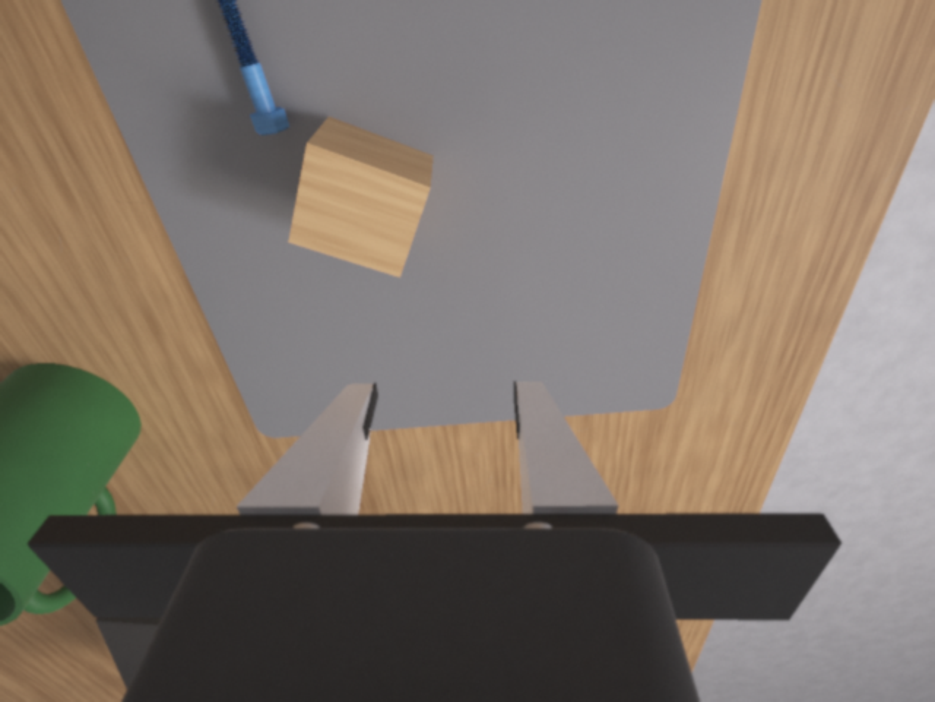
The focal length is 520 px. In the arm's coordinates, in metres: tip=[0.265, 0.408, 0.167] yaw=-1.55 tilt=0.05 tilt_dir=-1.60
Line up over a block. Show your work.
Block: at (360, 196)
Going straight down, the gripper lands at: (448, 185)
Error right in the picture: about -0.033 m
Error up in the picture: about 0.011 m (as if seen from straight overhead; perspective puts the point's pixel below the landing spot)
Picture right, in the arm's axes = (cos(yaw), sin(yaw)) = (cos(-1.55), sin(-1.55)) = (0.021, -1.000)
Picture up, in the arm's axes = (-sin(yaw), cos(yaw)) = (1.000, 0.021)
Move = error right * picture right + error up * picture up = -0.033 * (0.021, -1.000) + 0.011 * (1.000, 0.021) = (0.010, 0.033) m
Target = tip + move = (0.265, 0.408) + (0.010, 0.033) = (0.275, 0.441) m
Distance to move = sqrt(0.010^2 + 0.033^2) = 0.034 m
Already lined up (within 0.02 m)? 0.034 >= 0.02, so no
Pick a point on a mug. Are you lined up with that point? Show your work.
Mug: at (54, 467)
Going straight down, the gripper lands at: (448, 185)
Error right in the picture: about -0.201 m
Error up in the picture: about -0.111 m
Picture right, in the arm's axes = (cos(yaw), sin(yaw)) = (cos(-1.55), sin(-1.55)) = (0.021, -1.000)
Picture up, in the arm's axes = (-sin(yaw), cos(yaw)) = (1.000, 0.021)
Move = error right * picture right + error up * picture up = -0.201 * (0.021, -1.000) + (-0.111) * (1.000, 0.021) = (-0.115, 0.199) m
Target = tip + move = (0.265, 0.408) + (-0.115, 0.199) = (0.150, 0.607) m
Distance to move = sqrt((-0.115)^2 + 0.199^2) = 0.230 m
Lined up (within 0.02 m)? 0.230 >= 0.02, so no
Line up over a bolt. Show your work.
Bolt: at (253, 75)
Going straight down, the gripper lands at: (448, 185)
Error right in the picture: about -0.072 m
Error up in the picture: about 0.049 m
Picture right, in the arm's axes = (cos(yaw), sin(yaw)) = (cos(-1.55), sin(-1.55)) = (0.021, -1.000)
Picture up, in the arm's axes = (-sin(yaw), cos(yaw)) = (1.000, 0.021)
Move = error right * picture right + error up * picture up = -0.072 * (0.021, -1.000) + 0.049 * (1.000, 0.021) = (0.047, 0.073) m
Target = tip + move = (0.265, 0.408) + (0.047, 0.073) = (0.312, 0.481) m
Distance to move = sqrt(0.047^2 + 0.073^2) = 0.087 m
Already lined up (within 0.02 m)? 0.087 >= 0.02, so no
